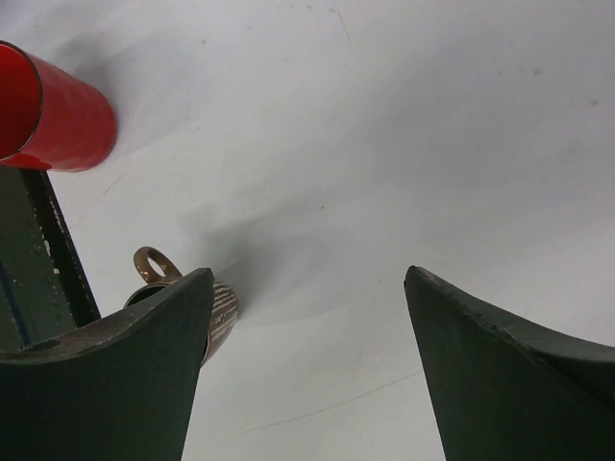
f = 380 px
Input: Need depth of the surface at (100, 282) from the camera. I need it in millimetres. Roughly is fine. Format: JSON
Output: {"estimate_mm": 354}
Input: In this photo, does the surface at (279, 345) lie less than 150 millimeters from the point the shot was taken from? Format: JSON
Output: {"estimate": false}
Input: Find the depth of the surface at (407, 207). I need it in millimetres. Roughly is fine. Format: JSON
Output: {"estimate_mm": 300}
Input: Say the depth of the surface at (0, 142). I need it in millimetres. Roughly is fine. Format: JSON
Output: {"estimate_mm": 292}
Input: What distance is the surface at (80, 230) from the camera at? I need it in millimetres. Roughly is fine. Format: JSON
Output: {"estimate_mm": 357}
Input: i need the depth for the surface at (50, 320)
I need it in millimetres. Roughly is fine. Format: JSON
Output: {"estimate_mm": 361}
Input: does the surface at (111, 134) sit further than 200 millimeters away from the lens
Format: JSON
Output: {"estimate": true}
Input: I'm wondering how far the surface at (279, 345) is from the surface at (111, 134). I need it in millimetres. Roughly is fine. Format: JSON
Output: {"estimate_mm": 242}
